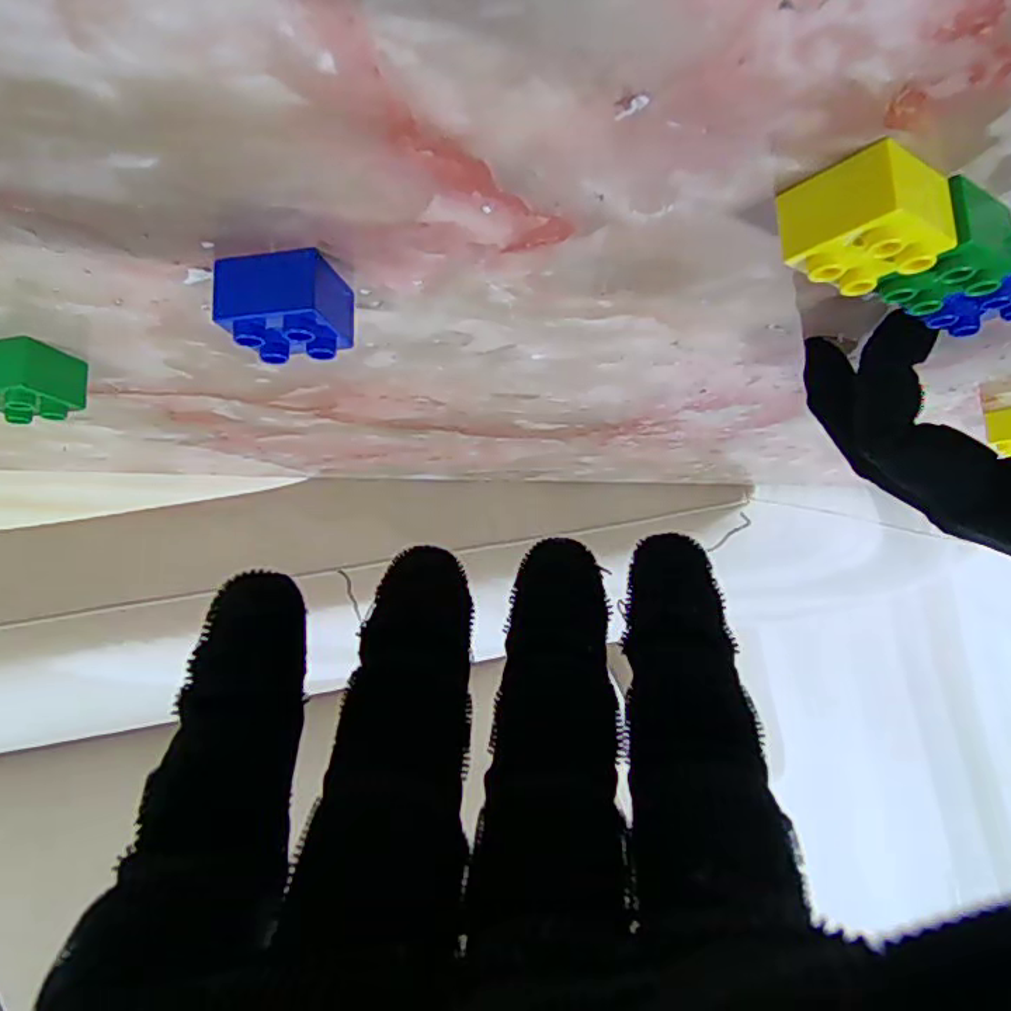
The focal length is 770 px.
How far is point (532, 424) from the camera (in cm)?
42.5
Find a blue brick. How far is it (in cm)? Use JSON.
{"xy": [280, 289], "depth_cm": 22.0}
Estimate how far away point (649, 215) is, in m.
0.213
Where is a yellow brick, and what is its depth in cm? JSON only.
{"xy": [867, 222], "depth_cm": 18.8}
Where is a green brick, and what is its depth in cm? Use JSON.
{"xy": [17, 377], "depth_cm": 27.2}
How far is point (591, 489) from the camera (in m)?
0.591
